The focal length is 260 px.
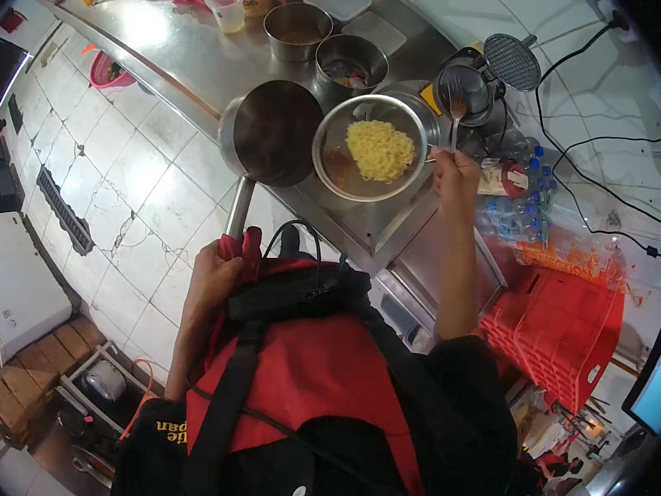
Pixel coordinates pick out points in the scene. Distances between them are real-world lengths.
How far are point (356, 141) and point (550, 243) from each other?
0.614 metres

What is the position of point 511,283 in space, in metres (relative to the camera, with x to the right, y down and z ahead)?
(0.678, 0.126, 0.766)

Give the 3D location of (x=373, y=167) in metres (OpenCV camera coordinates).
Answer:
(0.073, -0.136, 0.414)

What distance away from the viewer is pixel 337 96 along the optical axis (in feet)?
1.812

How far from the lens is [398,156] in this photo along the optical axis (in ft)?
1.293

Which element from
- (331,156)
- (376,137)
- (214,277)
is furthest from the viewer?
(331,156)

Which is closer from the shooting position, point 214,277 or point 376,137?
point 214,277

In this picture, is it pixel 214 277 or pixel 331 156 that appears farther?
pixel 331 156

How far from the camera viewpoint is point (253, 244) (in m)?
0.435

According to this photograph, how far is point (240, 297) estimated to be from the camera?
0.352 meters

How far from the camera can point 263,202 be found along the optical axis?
4.459 ft

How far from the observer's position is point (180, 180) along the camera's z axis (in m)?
1.253

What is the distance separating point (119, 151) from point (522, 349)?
235.3 centimetres

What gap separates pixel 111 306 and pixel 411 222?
195.8 cm

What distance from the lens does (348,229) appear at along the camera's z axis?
0.610m

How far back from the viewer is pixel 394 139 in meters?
0.394

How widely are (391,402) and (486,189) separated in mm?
597

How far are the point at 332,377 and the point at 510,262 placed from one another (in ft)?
2.731

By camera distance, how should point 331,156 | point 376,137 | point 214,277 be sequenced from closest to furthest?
point 214,277 → point 376,137 → point 331,156

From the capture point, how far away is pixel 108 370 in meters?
0.945

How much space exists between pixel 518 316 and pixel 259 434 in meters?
0.932

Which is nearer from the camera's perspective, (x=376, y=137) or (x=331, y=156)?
(x=376, y=137)

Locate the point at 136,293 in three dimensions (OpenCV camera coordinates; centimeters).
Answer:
(-128.4, 29.9, 131.1)
